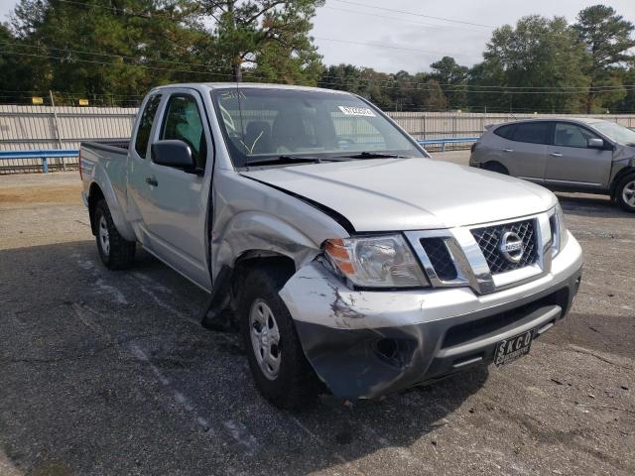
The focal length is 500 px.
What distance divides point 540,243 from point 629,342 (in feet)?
5.54

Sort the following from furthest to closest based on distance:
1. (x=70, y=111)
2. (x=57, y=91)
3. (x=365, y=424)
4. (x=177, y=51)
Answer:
(x=57, y=91), (x=177, y=51), (x=70, y=111), (x=365, y=424)

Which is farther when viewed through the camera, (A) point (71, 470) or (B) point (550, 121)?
(B) point (550, 121)

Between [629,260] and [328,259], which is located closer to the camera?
[328,259]

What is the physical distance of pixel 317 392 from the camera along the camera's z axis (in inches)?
103

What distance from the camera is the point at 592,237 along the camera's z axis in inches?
272

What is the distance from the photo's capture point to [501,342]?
7.74ft

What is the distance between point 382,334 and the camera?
6.97 feet

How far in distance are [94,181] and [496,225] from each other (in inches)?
182

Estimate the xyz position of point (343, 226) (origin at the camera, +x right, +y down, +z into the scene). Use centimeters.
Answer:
(12, -5, 227)

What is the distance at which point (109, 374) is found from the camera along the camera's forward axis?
3.26m

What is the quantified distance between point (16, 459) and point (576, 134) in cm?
973

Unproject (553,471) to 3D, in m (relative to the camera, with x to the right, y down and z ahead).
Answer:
(1.08, 1.08, 2.32)

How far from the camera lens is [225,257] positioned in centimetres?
304

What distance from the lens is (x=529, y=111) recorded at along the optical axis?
64000 mm

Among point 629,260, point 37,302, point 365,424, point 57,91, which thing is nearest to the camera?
point 365,424

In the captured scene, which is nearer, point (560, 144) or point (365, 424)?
point (365, 424)

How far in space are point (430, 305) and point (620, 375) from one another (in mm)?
1860

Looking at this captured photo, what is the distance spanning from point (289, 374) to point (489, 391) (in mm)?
1289

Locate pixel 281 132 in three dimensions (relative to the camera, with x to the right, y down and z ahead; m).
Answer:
(-0.25, -0.74, 3.52)

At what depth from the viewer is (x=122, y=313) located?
429cm

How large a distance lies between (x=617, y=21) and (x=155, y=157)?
3421 inches

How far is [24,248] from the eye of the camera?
6684 millimetres
